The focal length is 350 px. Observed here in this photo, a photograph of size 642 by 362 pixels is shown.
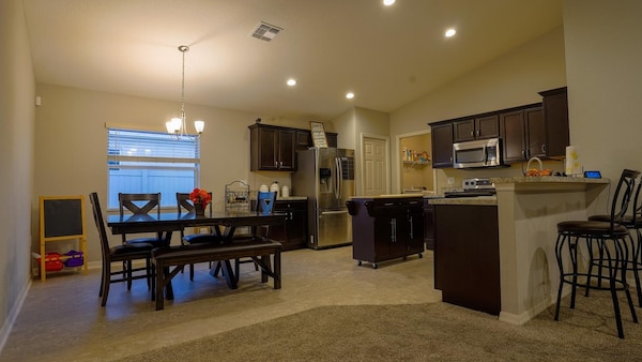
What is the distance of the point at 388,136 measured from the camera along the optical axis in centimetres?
690

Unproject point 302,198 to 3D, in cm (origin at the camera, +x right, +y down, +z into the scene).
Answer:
(-32, 31, 602)

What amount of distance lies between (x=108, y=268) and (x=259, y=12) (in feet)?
9.27

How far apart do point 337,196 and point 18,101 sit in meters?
4.29

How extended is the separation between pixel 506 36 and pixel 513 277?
3.84m

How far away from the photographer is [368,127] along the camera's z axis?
6591 mm

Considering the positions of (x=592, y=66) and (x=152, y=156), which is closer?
(x=592, y=66)

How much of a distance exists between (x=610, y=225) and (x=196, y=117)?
531 cm

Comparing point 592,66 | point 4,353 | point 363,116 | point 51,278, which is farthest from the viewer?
point 363,116

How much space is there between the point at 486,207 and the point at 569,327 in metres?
0.93

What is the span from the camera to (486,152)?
16.7 feet

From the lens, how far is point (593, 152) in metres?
3.47

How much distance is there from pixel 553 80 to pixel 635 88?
5.28 ft

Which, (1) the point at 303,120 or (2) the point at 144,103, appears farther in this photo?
(1) the point at 303,120

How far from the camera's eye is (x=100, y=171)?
4.84 m

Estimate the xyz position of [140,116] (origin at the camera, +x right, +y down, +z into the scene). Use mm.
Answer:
(-2643, -950, 5138)

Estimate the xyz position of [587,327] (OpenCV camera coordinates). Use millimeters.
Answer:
(1778, 972, 2264)

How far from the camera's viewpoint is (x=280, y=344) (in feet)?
7.06

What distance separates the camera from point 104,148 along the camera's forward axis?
16.0 feet

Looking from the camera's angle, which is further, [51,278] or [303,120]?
[303,120]

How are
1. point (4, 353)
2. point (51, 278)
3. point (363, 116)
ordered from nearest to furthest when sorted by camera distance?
point (4, 353) < point (51, 278) < point (363, 116)

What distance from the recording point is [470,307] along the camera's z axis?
2.65 m

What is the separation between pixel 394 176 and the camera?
22.3 feet
